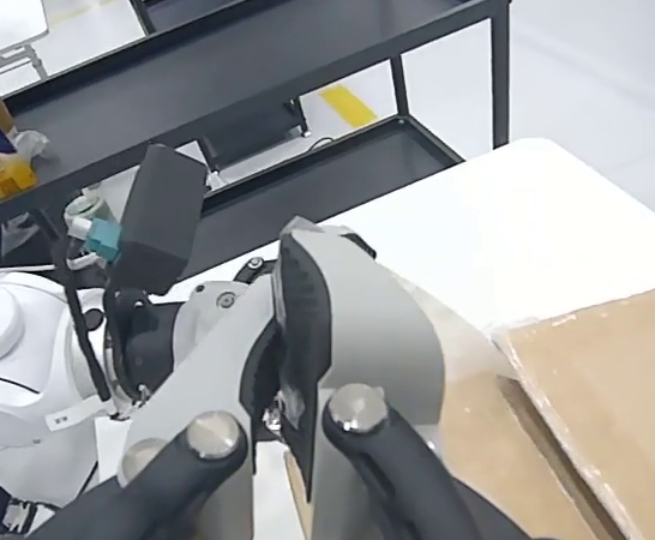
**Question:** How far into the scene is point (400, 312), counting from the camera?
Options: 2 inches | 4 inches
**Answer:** 4 inches

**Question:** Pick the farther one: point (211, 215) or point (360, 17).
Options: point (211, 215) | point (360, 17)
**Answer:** point (211, 215)

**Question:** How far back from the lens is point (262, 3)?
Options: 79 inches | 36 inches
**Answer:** 36 inches

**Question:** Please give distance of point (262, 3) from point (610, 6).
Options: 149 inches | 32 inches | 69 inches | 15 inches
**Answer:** 69 inches

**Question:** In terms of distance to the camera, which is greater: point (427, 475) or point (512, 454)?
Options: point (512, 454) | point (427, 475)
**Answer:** point (512, 454)

